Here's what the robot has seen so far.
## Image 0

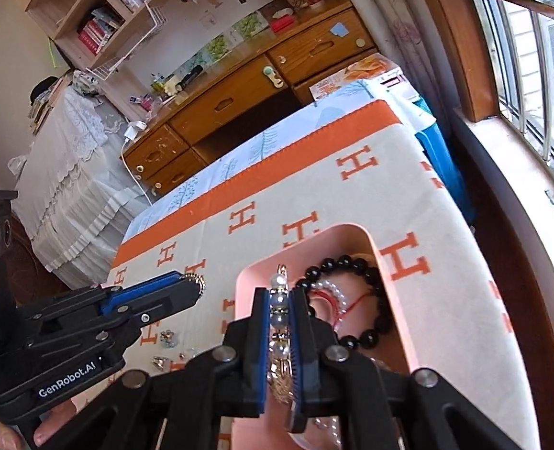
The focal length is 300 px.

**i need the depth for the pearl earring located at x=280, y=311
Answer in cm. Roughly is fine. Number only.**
12

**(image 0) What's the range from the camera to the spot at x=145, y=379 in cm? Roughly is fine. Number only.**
7

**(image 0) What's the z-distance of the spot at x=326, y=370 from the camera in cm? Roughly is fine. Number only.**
8

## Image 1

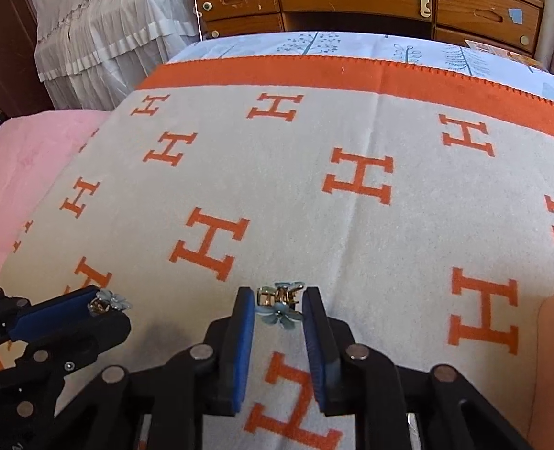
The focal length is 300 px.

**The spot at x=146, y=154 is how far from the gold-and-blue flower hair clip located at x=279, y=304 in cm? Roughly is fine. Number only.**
21

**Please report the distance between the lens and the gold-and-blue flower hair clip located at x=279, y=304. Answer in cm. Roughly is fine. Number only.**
12

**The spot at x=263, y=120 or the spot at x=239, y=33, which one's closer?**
spot at x=263, y=120

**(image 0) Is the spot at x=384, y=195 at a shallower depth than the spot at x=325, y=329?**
no

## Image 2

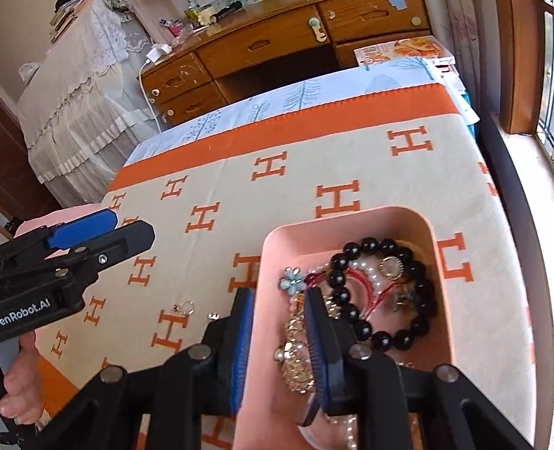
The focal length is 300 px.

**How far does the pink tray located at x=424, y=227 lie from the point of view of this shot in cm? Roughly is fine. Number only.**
19

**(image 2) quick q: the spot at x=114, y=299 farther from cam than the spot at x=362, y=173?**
yes

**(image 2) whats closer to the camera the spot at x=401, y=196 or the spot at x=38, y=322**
spot at x=38, y=322

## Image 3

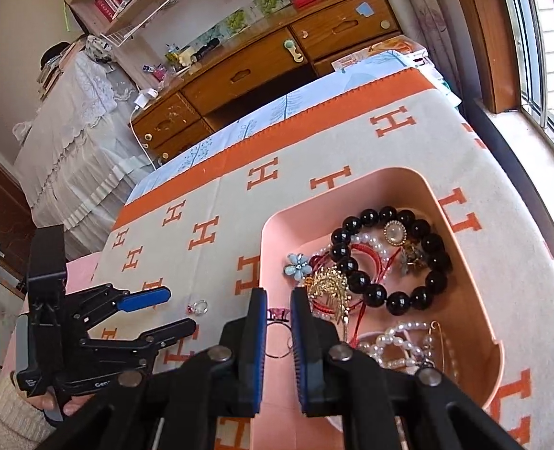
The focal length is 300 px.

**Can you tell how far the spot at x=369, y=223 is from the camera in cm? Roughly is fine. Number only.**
22

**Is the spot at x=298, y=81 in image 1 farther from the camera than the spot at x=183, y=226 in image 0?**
no

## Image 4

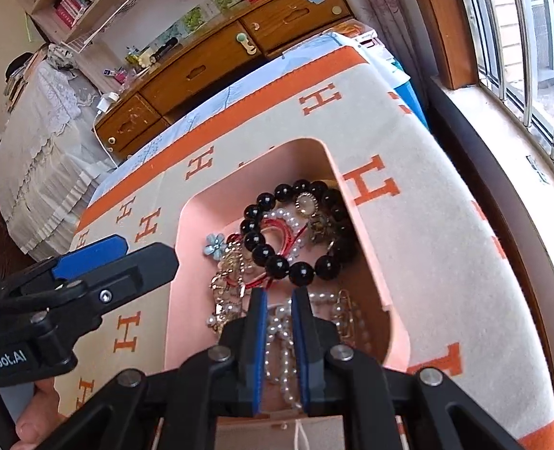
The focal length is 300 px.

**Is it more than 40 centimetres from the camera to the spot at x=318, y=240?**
no

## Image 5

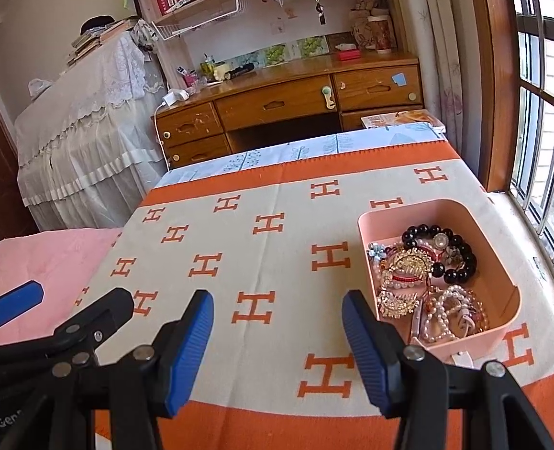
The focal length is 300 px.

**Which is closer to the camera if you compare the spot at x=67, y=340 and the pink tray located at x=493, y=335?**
spot at x=67, y=340

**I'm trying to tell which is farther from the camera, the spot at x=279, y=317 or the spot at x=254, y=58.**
spot at x=254, y=58

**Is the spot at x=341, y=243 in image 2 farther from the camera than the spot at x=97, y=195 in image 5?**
no

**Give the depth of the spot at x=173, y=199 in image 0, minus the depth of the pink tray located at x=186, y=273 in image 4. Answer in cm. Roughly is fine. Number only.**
42

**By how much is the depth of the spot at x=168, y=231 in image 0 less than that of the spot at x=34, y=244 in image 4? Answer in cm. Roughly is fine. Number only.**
113

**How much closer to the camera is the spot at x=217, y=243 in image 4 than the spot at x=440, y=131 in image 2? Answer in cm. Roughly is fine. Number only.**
5

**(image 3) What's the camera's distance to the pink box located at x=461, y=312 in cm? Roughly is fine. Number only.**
14

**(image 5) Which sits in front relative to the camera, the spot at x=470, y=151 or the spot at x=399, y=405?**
spot at x=399, y=405

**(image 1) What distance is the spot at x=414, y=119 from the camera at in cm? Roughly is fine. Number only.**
22

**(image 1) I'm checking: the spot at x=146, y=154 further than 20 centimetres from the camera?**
yes

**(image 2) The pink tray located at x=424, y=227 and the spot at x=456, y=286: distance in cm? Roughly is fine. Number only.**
6

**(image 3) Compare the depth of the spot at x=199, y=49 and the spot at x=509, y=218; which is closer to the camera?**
spot at x=509, y=218

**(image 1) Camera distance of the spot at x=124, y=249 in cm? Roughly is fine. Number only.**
20

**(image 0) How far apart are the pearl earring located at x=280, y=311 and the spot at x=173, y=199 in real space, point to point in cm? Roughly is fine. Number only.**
57

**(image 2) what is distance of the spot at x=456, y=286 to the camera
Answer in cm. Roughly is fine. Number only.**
19

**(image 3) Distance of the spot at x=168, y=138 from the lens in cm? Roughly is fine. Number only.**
122

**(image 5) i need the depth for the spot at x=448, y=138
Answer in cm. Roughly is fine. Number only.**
99

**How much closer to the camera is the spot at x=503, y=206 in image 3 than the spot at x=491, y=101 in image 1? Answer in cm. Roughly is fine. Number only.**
5

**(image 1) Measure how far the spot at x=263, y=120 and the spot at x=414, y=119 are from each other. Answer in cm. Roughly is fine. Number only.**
13

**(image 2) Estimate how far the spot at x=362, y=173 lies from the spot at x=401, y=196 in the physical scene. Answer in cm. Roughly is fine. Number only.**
5

